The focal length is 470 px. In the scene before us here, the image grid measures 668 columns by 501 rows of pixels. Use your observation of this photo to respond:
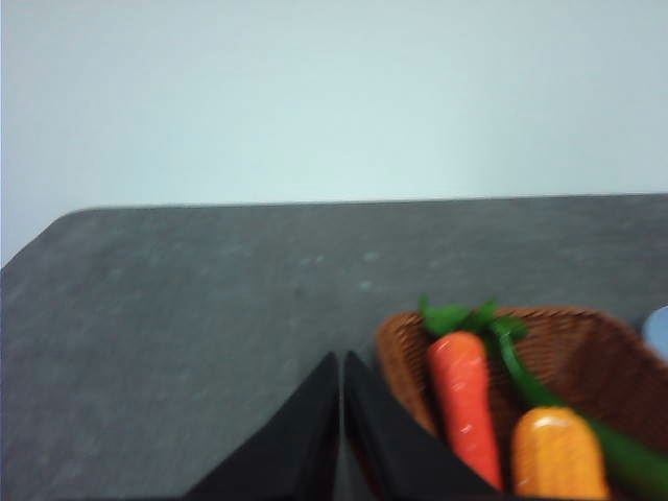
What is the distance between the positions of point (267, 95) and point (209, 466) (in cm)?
53.3

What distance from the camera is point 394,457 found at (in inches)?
3.04

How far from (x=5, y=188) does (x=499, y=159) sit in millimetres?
776

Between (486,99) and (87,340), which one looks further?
(486,99)

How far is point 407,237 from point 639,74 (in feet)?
1.514

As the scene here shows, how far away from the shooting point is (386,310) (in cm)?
50.4

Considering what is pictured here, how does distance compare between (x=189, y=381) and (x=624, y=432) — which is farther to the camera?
(x=189, y=381)

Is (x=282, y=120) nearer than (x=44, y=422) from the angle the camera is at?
No

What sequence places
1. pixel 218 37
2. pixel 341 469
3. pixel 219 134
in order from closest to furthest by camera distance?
pixel 341 469
pixel 218 37
pixel 219 134

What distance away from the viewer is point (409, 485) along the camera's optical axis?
0.070m

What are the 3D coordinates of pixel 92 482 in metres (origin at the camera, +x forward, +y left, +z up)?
(0.313, 0.168, -0.153)

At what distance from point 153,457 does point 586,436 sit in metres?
0.282

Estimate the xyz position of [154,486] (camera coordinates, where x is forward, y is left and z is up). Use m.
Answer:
(0.312, 0.126, -0.155)

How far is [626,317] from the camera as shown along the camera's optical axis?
499 millimetres

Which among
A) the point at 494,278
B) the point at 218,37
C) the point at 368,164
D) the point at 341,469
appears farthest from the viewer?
the point at 368,164

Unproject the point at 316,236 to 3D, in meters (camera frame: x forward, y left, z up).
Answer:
(0.669, 0.043, 0.019)

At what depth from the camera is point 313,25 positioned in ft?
2.190

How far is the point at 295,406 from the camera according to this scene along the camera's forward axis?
0.313 feet

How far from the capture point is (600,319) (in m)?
0.382

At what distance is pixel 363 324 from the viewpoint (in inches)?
18.92

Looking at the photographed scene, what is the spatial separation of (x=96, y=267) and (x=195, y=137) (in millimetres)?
250

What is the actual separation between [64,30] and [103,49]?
0.053 meters

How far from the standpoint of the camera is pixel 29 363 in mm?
418
